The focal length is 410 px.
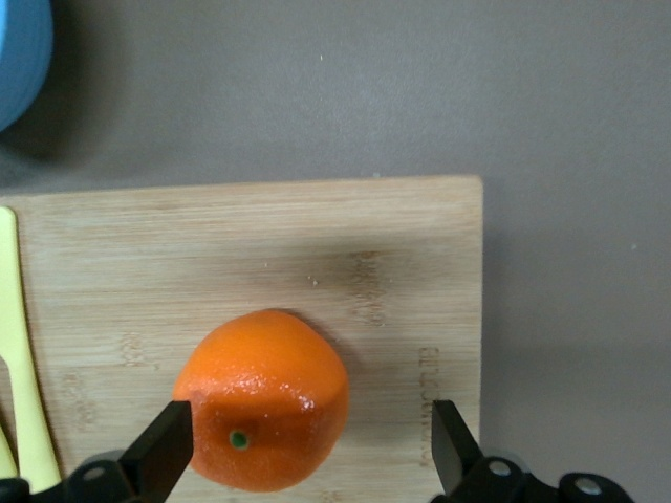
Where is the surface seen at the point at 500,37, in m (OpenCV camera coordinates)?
(0.077, -0.104, 0.192)

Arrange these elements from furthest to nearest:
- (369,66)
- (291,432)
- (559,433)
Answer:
(559,433)
(369,66)
(291,432)

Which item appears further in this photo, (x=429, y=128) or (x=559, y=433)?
(x=559, y=433)

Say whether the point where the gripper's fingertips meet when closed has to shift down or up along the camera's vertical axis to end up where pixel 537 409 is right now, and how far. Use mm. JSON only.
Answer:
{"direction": "down", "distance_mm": 21}

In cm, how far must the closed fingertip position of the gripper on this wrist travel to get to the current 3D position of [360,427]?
6.0

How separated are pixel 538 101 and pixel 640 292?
0.112m

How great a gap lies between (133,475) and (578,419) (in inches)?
8.61

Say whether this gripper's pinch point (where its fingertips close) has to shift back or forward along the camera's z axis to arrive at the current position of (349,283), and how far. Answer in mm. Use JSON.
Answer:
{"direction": "forward", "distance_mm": 36}

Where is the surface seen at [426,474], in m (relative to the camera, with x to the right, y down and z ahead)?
(0.047, 0.117, 0.216)

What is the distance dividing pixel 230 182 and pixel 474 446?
16.0 centimetres

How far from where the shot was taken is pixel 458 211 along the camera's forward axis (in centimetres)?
19.4

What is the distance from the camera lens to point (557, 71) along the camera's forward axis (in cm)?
19.4

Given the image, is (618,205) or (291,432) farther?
(618,205)

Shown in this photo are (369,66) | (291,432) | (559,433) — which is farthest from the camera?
(559,433)

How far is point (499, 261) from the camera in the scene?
0.208 meters

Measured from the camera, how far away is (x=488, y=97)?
0.196m

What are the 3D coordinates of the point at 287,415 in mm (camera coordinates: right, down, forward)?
(-19, 60, 152)

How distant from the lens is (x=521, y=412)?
22.0cm

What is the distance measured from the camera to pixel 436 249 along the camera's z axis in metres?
0.197

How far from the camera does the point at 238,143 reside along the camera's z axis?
204 mm

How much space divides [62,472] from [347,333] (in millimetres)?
177

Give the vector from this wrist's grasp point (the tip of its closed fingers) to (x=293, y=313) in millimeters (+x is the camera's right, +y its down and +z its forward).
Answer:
(-13, -33, 40)

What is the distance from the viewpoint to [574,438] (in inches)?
8.73

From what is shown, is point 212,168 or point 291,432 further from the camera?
point 212,168

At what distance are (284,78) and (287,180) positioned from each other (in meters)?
0.050

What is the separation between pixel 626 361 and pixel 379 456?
0.463 ft

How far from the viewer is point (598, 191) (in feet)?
0.661
